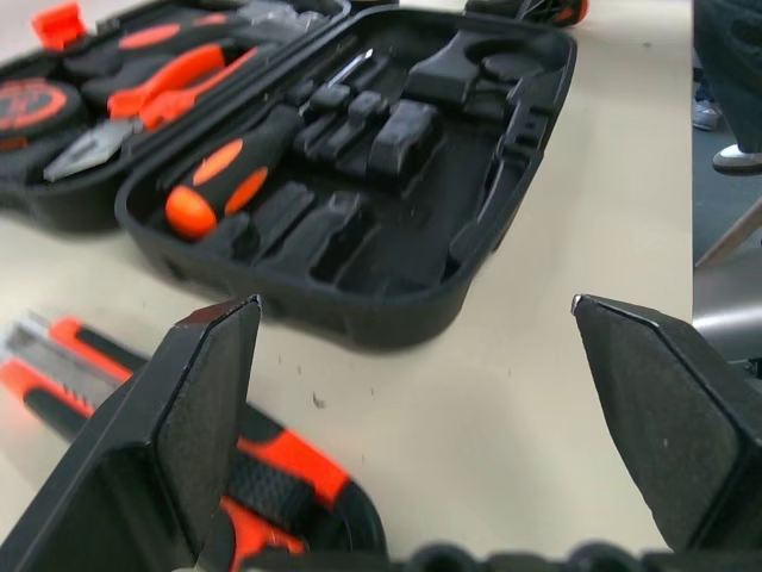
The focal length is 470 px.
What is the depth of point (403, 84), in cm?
26.3
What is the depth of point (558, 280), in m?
0.175
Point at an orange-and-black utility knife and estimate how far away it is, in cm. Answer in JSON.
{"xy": [289, 499], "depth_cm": 10.9}
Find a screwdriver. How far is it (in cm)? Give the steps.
Pixel: (231, 175)
Endpoints: (222, 146), (261, 188)
Size in pixels = sqrt((261 - 222)^2 + (188 - 146)^2) = 57 px
Physical size ≈ 2.4 cm
Depth = focal length * physical size / size in pixels = 470 * 2.4 / 57 = 19.8 cm
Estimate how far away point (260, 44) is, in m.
0.281
